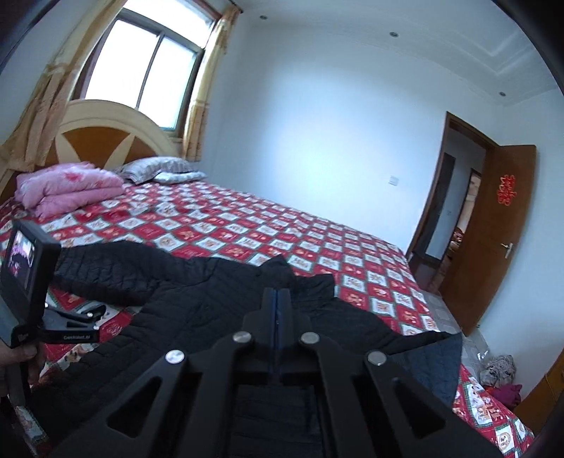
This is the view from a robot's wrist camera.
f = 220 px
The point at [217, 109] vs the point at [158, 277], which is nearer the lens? Looking at the point at [217, 109] and the point at [158, 277], the camera sits closer to the point at [158, 277].
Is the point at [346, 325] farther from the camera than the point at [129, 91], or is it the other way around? Of the point at [346, 325] and the point at [129, 91], the camera is farther from the point at [129, 91].
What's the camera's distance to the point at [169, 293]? Measured from the camera, the point at [169, 293] is 13.0 in away.
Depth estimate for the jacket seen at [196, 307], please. From the viewpoint of this photo, the jacket seen at [196, 307] is 13.2 in away.
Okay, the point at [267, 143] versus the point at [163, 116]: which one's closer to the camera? The nearer to the camera, of the point at [267, 143] and the point at [163, 116], is the point at [163, 116].
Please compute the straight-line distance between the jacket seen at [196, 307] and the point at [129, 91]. Taking depth into account, the jacket seen at [196, 307] and the point at [129, 91] are 67.5 in apart.
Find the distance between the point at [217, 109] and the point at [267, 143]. As the crow flies, the point at [217, 109] to the point at [267, 143] is 27.2 in.
